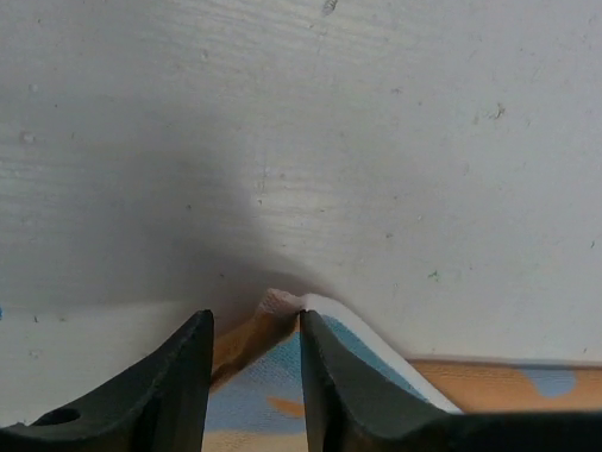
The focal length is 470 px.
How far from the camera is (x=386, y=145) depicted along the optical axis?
15.7cm

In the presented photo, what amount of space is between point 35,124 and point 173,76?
0.125 feet

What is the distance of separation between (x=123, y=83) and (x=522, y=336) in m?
0.21

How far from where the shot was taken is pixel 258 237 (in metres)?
0.16

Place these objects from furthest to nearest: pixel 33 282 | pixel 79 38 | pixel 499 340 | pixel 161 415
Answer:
pixel 499 340 → pixel 33 282 → pixel 79 38 → pixel 161 415

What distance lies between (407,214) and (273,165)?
0.06 metres

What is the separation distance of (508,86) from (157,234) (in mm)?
129

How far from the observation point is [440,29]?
0.478 ft

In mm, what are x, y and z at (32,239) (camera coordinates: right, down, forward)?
(-78, 4, 131)

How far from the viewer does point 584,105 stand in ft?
0.59

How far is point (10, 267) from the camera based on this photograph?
132 mm

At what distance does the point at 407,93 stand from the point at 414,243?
5.8cm

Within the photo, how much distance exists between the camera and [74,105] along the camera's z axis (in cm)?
12.0

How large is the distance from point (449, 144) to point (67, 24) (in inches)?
4.87

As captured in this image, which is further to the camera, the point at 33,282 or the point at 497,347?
the point at 497,347

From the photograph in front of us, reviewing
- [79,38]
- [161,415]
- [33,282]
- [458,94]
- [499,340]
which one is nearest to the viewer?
[161,415]

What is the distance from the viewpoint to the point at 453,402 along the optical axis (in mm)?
233

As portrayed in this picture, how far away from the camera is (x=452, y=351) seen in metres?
0.22

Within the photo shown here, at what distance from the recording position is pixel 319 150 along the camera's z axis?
150 millimetres

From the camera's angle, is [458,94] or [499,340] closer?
[458,94]

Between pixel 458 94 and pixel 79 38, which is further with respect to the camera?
pixel 458 94

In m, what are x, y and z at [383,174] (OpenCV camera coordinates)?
(0.028, -0.018, 0.162)

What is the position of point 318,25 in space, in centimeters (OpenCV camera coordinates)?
(0.5, -5.7, 13.3)
